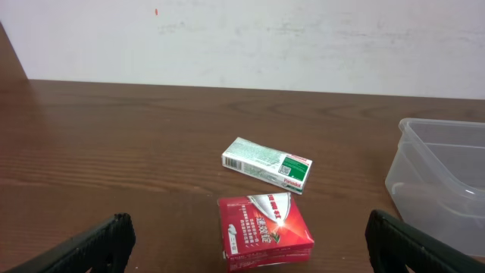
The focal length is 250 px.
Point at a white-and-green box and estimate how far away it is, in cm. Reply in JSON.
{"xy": [271, 165], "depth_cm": 33.1}
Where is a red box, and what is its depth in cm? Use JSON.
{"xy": [267, 237], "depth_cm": 23.3}
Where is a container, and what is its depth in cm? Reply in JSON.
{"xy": [435, 180], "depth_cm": 23.9}
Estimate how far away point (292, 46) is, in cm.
54.5
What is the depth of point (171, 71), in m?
0.588
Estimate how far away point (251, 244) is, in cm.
22.6
